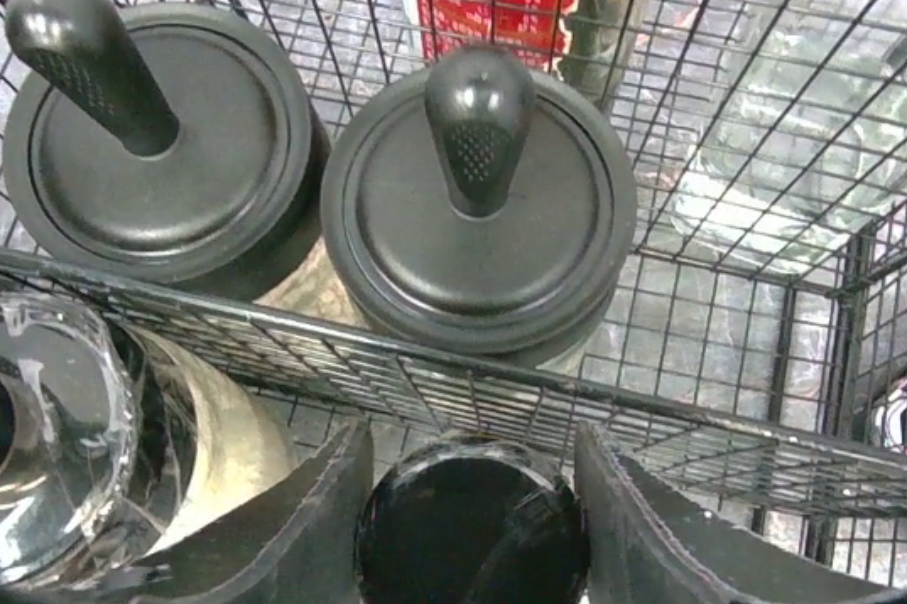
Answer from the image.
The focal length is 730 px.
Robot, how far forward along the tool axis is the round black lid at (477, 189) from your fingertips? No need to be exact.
2 centimetres or so.
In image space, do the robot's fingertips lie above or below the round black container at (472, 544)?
The robot's fingertips appear above the round black container at (472, 544) in the camera image.
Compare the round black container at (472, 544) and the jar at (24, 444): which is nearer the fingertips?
The answer is the round black container.
